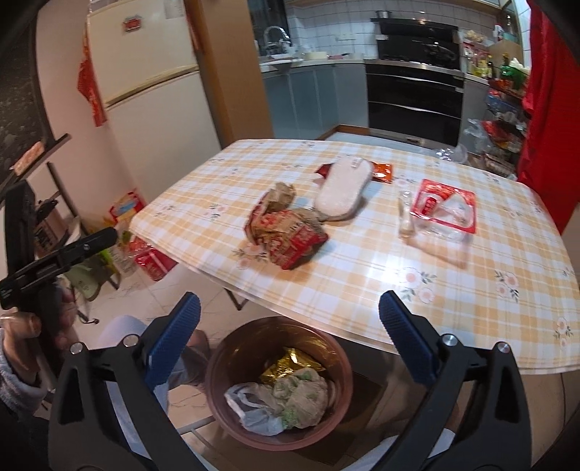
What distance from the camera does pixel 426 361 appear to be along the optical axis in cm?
6.1

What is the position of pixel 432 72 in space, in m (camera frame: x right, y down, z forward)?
(1.162, -1.313, 1.189)

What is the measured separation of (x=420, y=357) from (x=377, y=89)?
2.181m

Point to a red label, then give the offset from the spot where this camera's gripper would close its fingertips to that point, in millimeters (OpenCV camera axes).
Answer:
(441, 211), offset (283, -76, 220)

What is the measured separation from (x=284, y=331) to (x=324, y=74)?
2.032 metres

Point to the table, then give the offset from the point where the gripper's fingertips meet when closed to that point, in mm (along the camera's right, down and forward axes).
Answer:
(472, 289), offset (281, 53, 124)

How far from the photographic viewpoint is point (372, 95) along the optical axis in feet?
5.510

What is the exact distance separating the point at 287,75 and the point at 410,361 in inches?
65.65

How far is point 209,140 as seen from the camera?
3.285ft

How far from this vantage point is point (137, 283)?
40.50 inches

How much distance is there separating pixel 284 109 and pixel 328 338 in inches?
58.27

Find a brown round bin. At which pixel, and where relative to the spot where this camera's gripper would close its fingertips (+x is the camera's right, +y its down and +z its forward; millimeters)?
(337,409), offset (73, 245, 135)

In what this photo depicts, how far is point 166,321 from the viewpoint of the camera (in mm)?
80

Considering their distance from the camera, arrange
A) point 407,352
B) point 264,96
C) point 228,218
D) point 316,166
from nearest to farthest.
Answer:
point 407,352, point 228,218, point 316,166, point 264,96

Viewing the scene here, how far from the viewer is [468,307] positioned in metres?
0.235

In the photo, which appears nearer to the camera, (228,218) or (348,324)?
(348,324)

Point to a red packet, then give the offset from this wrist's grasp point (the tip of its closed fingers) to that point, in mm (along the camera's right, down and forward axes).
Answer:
(382, 170), offset (233, -194, 387)

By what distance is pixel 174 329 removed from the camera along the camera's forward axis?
81 mm

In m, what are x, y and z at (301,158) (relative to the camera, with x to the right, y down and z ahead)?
(0.032, -0.221, 0.646)

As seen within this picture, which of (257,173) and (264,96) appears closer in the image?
(257,173)

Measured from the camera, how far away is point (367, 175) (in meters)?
0.419
